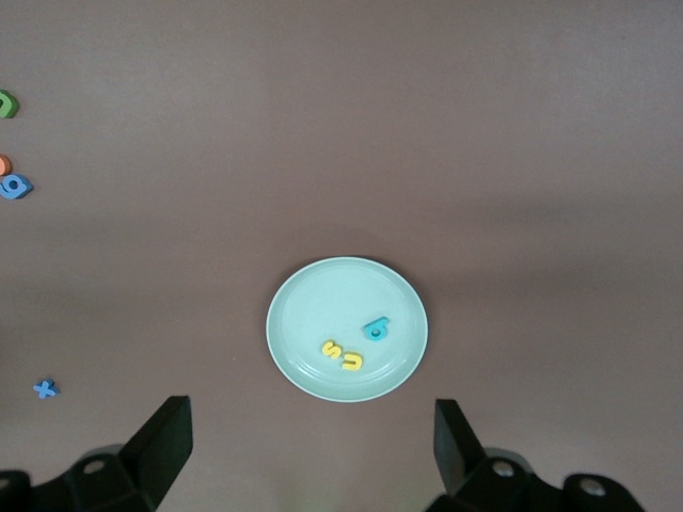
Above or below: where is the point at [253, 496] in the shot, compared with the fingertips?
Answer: below
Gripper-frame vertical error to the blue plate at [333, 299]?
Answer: 3 centimeters down
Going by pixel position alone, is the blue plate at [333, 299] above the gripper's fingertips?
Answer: yes
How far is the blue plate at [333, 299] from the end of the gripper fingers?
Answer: ~35 centimeters
